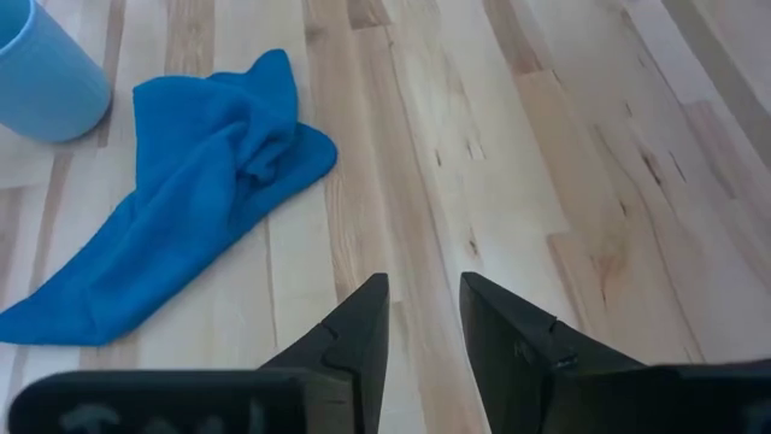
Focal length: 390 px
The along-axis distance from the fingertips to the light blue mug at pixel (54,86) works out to 8.2 in.
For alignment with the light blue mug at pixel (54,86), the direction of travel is left.
